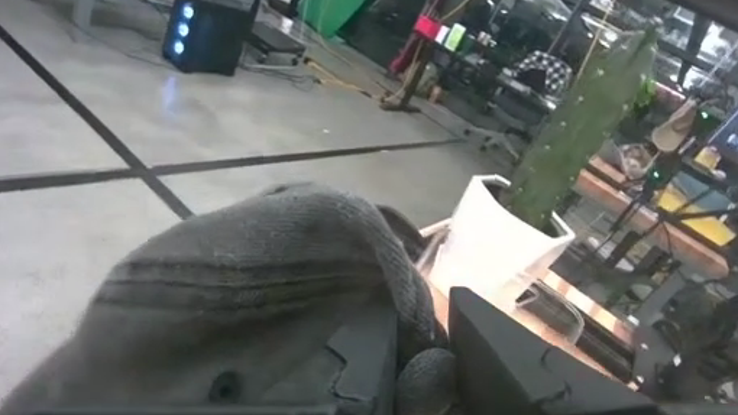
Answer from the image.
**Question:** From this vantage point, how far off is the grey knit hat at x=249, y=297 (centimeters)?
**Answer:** about 10.9 cm

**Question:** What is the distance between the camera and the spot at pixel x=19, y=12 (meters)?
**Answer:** about 2.829 m

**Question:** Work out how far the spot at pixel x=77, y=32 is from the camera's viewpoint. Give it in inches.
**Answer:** about 116.5 in

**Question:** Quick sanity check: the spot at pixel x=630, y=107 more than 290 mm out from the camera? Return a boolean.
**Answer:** true

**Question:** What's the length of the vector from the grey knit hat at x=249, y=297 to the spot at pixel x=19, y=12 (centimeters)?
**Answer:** about 357.6 cm

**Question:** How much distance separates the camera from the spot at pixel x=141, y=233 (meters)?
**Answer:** about 1.722 m

